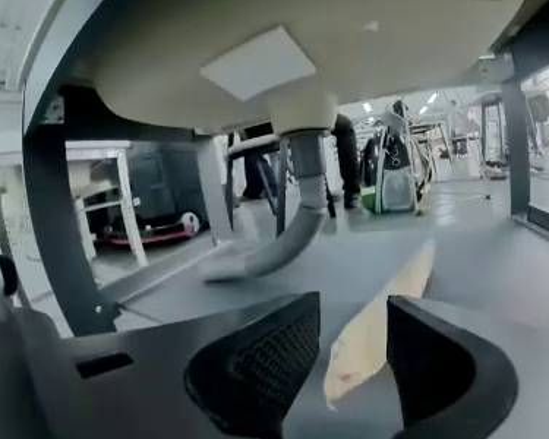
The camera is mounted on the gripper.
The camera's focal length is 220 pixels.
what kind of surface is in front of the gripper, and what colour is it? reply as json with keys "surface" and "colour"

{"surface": "smooth flat surface", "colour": "grey"}

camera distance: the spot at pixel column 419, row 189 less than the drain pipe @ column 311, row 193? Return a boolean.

false

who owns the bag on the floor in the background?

can't tell from the photo

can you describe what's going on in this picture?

a gripper with two black fingers is reaching toward a pale, elongated object on a smooth grey surface. above it is the underside of a rounded beige basin-like thing with a grey curved pipe coming down, held in a dark frame. in the background there's a bright room with tables, a backpack-like bag and someone's dark-clad legs.

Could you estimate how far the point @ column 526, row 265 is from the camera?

around 0.143 m

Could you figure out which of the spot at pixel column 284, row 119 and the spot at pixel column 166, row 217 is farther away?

the spot at pixel column 166, row 217

